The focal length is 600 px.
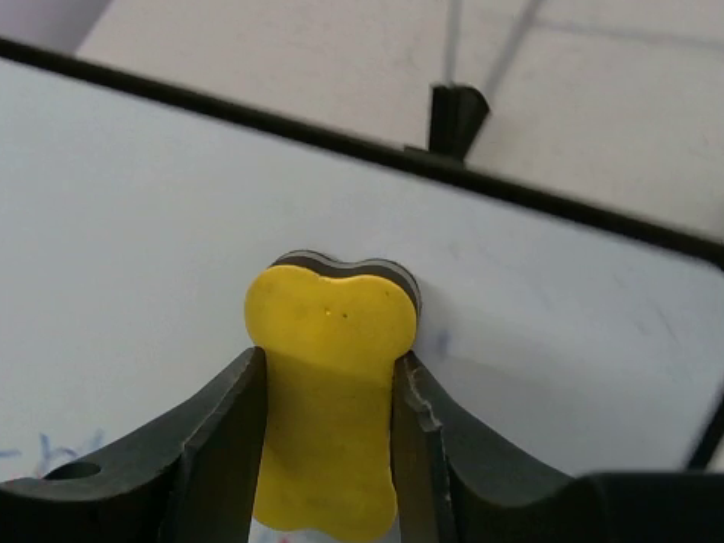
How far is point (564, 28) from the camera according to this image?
32.0 centimetres

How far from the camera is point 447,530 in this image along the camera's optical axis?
0.062 m

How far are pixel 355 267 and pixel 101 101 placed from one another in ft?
0.271

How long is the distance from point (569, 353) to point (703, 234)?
5.65 inches

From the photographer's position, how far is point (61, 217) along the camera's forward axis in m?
0.169

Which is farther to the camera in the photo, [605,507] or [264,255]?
[264,255]

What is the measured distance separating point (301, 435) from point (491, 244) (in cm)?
6.4

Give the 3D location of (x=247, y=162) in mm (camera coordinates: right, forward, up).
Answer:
(-29, 152, 28)

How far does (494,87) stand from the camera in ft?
1.077

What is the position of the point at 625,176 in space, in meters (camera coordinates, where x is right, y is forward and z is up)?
(0.119, 0.271, 0.043)

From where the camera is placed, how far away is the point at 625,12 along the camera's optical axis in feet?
1.001

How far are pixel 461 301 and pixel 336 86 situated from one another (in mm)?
285

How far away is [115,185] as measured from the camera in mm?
162

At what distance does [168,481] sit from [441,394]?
0.056 meters

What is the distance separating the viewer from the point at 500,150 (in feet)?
1.019

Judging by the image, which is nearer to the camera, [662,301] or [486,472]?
[486,472]

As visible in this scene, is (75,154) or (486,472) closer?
(486,472)

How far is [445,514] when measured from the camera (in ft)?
0.209

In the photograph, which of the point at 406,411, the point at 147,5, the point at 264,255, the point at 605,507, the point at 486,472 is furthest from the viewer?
the point at 147,5

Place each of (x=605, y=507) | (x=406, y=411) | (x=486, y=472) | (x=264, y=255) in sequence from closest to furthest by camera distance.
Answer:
1. (x=605, y=507)
2. (x=486, y=472)
3. (x=406, y=411)
4. (x=264, y=255)

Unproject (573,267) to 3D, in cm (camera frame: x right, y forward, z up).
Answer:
(4.9, 13.8, 0.1)

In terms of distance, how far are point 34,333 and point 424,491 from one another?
15.0cm

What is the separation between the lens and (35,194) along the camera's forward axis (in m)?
0.169
